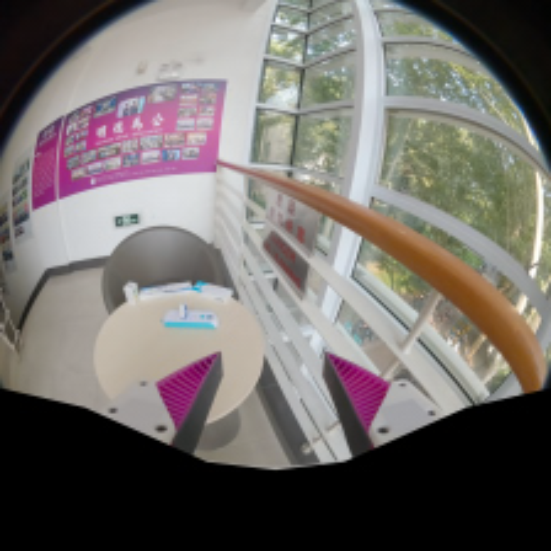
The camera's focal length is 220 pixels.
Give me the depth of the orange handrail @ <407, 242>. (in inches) The orange handrail @ <407, 242> sits about 11.3 inches away.
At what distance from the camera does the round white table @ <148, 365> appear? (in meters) I'd say 0.506 meters.
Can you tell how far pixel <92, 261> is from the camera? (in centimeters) Estimated at 202.2 centimeters.
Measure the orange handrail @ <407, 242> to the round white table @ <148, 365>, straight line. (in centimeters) The distance is about 69.2 centimeters.
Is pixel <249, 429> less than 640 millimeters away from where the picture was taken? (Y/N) N.
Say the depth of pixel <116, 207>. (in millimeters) About 1901 millimeters.
